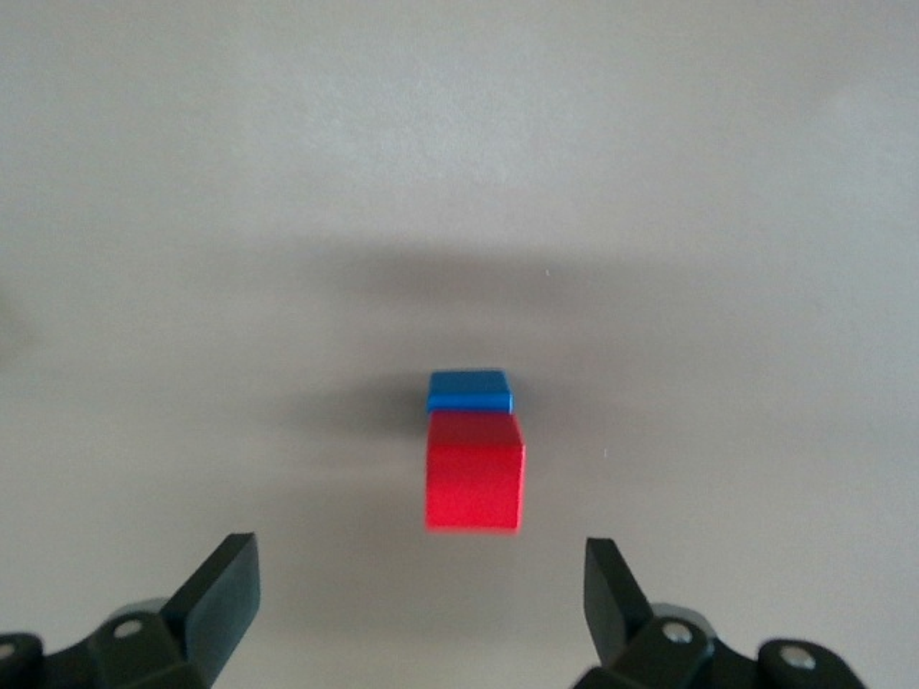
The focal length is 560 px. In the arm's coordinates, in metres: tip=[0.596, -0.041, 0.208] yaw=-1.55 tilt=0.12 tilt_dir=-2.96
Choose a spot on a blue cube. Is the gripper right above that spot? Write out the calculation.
Blue cube: at (457, 391)
Where the gripper would land: (437, 363)
Error right in the picture ~ 0.012 m
Error up in the picture ~ -0.008 m
Picture right, in the arm's axes = (cos(yaw), sin(yaw)) = (cos(-1.55), sin(-1.55)) = (0.021, -1.000)
Picture up, in the arm's axes = (-sin(yaw), cos(yaw)) = (1.000, 0.021)
Move = error right * picture right + error up * picture up = 0.012 * (0.021, -1.000) + (-0.008) * (1.000, 0.021) = (-0.008, -0.012) m
Target = tip + move = (0.596, -0.041) + (-0.008, -0.012) = (0.588, -0.053) m
Distance to move = sqrt((-0.008)**2 + (-0.012)**2) = 0.014 m
Lined up (within 0.02 m)? 0.014 < 0.02, so yes
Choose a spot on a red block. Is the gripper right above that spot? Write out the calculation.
Red block: at (477, 451)
Where the gripper would land: (437, 363)
Error right in the picture ~ 0.021 m
Error up in the picture ~ -0.016 m
Picture right, in the arm's axes = (cos(yaw), sin(yaw)) = (cos(-1.55), sin(-1.55)) = (0.021, -1.000)
Picture up, in the arm's axes = (-sin(yaw), cos(yaw)) = (1.000, 0.021)
Move = error right * picture right + error up * picture up = 0.021 * (0.021, -1.000) + (-0.016) * (1.000, 0.021) = (-0.016, -0.021) m
Target = tip + move = (0.596, -0.041) + (-0.016, -0.021) = (0.580, -0.062) m
Distance to move = sqrt((-0.016)**2 + (-0.021)**2) = 0.026 m
Lined up (within 0.02 m)? 0.026 >= 0.02, so no
